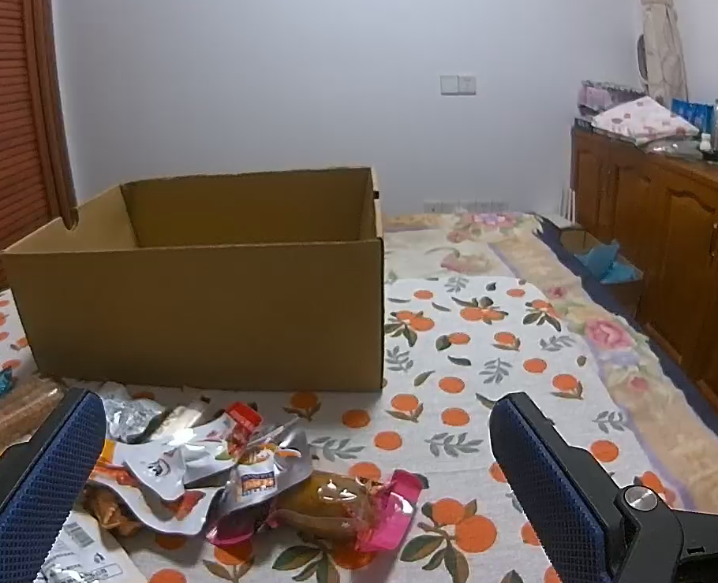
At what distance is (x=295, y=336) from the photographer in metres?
0.34

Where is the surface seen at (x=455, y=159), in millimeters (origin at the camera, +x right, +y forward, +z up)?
(469, 2224, 618)

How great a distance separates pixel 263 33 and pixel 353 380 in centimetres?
203.9

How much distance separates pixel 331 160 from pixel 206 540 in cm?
211.2

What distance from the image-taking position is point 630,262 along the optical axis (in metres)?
1.76

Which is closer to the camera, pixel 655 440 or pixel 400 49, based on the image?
pixel 655 440

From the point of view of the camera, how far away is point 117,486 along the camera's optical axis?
0.786 ft

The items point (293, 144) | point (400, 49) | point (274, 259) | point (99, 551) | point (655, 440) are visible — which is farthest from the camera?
point (293, 144)

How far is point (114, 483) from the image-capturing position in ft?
0.80

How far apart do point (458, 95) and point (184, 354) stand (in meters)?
2.07

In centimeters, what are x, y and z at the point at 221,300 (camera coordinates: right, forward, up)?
(-9.5, 32.9, -0.7)

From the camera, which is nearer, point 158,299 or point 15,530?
point 15,530

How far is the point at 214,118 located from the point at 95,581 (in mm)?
2204

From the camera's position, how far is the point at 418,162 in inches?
87.64

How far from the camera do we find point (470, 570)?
0.727ft

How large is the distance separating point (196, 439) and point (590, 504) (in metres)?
0.27

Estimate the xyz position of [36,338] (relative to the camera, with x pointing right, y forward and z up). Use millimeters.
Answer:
(-275, 352, -46)

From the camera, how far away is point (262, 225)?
0.54 meters

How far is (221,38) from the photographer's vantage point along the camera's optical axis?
6.351ft

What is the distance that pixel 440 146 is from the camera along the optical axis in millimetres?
2194

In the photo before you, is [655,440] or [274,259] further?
[655,440]

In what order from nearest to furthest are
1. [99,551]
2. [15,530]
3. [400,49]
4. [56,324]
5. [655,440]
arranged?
[15,530] → [99,551] → [56,324] → [655,440] → [400,49]

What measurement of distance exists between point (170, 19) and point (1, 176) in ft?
4.33
